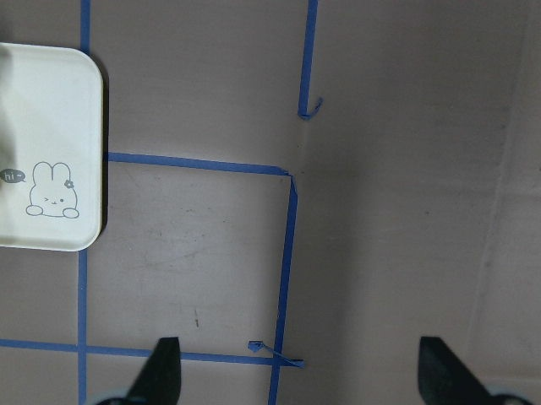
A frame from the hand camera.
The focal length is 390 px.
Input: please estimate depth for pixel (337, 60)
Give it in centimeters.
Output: 43.1cm
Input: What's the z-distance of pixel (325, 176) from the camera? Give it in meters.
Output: 0.453m
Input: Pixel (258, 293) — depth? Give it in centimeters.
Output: 47.6cm
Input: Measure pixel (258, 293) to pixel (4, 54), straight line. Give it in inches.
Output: 15.2in
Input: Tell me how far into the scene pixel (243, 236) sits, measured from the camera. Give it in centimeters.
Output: 46.3cm
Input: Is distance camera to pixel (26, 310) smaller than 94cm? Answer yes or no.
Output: Yes
